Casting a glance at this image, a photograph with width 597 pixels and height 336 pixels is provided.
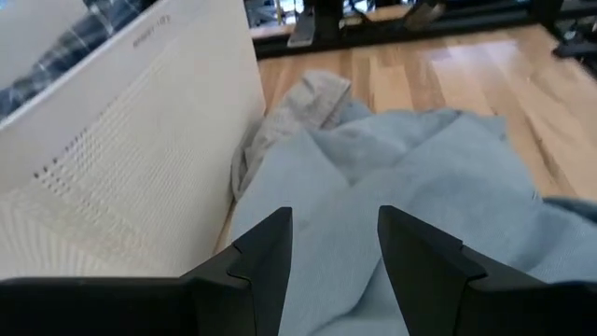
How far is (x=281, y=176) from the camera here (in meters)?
0.24

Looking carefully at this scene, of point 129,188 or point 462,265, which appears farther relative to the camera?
point 129,188

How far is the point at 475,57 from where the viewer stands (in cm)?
50.8

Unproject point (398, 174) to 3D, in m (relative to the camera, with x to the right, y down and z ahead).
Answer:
(0.068, 0.002, 0.210)

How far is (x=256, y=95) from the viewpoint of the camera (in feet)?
1.47

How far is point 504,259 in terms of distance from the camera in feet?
0.62

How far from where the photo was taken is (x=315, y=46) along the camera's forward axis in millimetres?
616

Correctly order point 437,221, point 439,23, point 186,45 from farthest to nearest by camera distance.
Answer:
point 439,23 > point 186,45 > point 437,221

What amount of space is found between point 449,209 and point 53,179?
0.23 metres

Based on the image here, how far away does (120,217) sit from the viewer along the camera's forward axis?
195 millimetres

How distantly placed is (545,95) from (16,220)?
558 mm

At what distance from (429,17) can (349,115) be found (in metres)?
0.36

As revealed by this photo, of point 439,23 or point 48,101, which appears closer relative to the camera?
point 48,101

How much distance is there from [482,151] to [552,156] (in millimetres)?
176

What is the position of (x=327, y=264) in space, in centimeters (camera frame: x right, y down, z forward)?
(1.7, 5.9, 19.0)

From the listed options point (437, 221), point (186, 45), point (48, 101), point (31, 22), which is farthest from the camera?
point (31, 22)

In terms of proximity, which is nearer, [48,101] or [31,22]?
[48,101]

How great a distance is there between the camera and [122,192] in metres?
0.19

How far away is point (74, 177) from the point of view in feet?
0.53

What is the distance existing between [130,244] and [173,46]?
0.15m

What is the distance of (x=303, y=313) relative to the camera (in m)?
0.18

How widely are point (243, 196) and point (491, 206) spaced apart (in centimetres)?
17.8

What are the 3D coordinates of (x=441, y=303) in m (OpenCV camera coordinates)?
(0.030, 0.029, 0.064)
